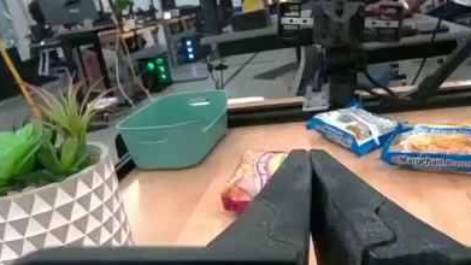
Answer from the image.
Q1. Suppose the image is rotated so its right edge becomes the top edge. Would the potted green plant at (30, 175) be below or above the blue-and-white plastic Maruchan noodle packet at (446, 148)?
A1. below

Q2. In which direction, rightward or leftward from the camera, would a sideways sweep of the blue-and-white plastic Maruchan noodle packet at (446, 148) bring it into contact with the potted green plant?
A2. leftward

